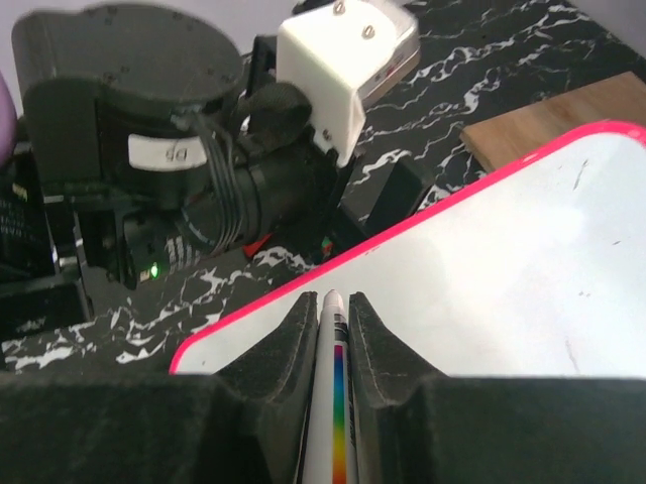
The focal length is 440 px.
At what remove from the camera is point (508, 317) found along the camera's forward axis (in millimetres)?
188

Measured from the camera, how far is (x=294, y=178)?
23.5 centimetres

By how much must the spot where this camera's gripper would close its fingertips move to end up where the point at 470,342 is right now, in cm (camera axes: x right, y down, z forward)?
(6.9, 2.6, 4.2)

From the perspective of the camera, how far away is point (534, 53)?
496mm

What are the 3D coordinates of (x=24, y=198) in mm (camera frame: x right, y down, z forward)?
(-119, -18, 178)

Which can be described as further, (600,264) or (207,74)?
(600,264)

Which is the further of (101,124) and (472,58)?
(472,58)

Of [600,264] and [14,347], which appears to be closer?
[600,264]

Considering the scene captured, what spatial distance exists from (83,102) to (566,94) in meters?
0.46

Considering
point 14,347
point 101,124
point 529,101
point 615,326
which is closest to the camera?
point 101,124

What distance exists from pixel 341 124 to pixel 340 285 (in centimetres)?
8.6

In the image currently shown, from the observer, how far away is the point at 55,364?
0.32 meters

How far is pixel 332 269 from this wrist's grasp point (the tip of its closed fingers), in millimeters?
97

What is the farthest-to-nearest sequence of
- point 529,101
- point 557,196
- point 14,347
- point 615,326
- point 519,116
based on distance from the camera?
point 529,101, point 519,116, point 14,347, point 557,196, point 615,326

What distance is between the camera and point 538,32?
517 millimetres

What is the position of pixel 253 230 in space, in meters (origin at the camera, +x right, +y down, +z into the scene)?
(-0.036, -0.006, 0.229)

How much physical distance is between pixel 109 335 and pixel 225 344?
0.368 ft

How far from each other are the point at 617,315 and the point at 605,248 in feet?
0.09

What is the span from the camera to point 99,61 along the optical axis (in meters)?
0.14

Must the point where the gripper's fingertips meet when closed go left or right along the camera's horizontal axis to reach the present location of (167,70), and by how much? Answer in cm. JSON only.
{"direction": "left", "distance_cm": 4.8}

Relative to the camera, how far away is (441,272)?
211 millimetres

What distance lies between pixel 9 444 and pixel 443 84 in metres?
0.50

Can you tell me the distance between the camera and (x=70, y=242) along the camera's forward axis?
0.17 meters

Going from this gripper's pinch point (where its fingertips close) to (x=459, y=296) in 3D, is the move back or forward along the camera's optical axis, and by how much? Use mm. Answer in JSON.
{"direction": "forward", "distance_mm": 53}

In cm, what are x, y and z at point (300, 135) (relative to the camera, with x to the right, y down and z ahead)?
(-1.2, -5.7, 23.5)

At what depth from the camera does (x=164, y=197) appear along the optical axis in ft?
0.56

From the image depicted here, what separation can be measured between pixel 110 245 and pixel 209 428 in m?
0.17
